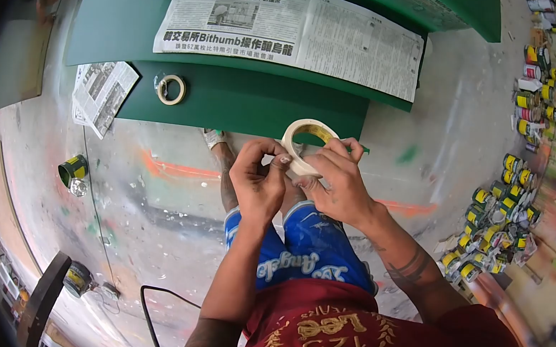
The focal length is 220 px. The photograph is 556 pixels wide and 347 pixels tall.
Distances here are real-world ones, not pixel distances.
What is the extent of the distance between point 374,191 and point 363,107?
82.4 centimetres

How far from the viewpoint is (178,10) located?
1.164 feet

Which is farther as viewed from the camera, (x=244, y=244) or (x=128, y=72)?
(x=128, y=72)

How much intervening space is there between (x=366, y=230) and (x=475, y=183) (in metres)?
1.845

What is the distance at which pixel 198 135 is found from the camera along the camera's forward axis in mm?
1092

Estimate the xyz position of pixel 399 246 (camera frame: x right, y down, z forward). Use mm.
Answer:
(200, 124, 311)

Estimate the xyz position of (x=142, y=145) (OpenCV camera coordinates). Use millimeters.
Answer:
(-798, -158, 1089)

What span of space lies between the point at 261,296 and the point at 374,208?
31.9 cm

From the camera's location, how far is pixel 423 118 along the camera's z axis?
43.66 inches

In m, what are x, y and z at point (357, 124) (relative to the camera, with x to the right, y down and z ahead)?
(0.274, -0.172, 0.718)

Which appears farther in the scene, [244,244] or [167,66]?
[167,66]

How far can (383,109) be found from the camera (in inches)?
42.77

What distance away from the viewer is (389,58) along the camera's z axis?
42.4 centimetres

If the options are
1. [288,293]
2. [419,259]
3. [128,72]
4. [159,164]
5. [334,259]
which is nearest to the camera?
[419,259]

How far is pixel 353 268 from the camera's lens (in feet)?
1.614

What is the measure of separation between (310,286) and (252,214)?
240mm

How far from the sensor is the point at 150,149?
1.105m

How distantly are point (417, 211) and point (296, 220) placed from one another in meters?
1.263

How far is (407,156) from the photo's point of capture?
121.7 cm

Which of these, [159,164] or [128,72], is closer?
[128,72]

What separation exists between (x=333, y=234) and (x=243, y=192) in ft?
1.186

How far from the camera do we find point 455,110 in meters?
1.080

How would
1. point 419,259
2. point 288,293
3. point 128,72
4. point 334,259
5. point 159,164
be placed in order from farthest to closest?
point 159,164 > point 128,72 > point 334,259 > point 288,293 > point 419,259
